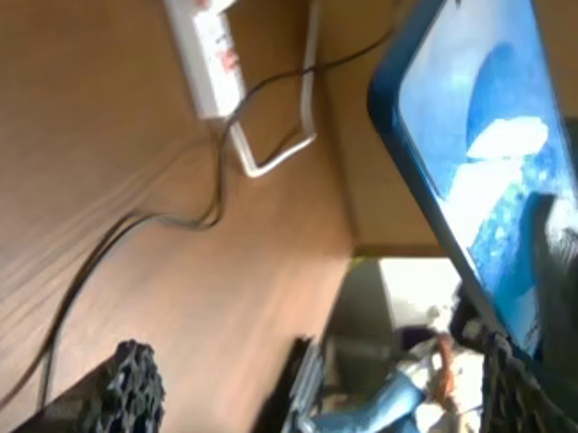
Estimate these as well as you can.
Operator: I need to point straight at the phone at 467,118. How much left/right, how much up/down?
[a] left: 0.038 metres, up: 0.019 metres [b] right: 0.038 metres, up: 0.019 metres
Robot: [b] right: 0.038 metres, up: 0.019 metres
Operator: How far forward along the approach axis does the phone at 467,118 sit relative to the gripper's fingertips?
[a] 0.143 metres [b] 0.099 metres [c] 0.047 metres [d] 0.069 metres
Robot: [d] 0.069 metres
